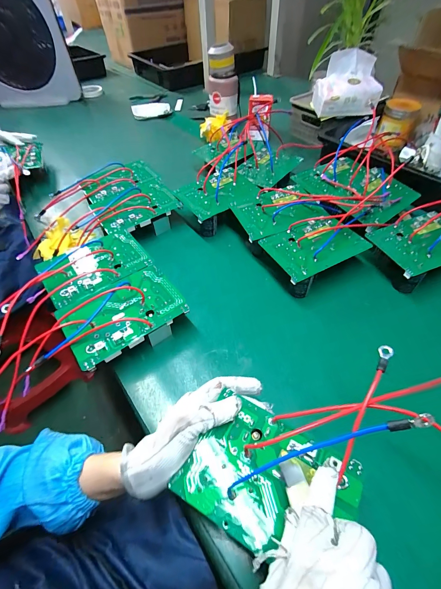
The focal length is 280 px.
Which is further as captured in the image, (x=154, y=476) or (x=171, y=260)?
(x=171, y=260)

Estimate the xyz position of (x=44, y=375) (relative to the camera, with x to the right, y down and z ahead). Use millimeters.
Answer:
(-621, 284, 979)

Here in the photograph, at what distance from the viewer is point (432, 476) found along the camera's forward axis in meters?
0.309

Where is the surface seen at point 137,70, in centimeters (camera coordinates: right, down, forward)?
(-43.3, -116.0, 143.9)

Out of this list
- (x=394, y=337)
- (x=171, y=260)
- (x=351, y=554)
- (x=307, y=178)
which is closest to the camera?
(x=351, y=554)

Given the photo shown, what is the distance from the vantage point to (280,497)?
9.96 inches

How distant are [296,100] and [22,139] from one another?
79.1cm

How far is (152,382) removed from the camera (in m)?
0.377

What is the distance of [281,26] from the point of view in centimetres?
111.5

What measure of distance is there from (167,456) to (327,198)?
468mm

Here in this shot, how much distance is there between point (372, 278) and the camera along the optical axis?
1.684 ft

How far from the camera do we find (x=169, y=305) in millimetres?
396

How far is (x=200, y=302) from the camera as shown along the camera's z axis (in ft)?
1.536

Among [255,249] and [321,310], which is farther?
[255,249]

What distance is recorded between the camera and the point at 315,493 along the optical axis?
0.224 metres

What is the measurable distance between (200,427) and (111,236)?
0.373m

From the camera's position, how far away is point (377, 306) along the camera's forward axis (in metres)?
0.486

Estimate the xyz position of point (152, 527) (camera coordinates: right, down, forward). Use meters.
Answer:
(-0.083, 0.284, 0.339)

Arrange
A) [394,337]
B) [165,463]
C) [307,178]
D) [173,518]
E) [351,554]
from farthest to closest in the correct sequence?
[307,178] > [394,337] > [173,518] > [165,463] > [351,554]

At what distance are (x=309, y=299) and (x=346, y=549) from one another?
34.6 cm

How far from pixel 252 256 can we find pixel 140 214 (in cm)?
23.1

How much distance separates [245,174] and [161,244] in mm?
260

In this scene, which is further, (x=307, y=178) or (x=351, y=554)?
(x=307, y=178)
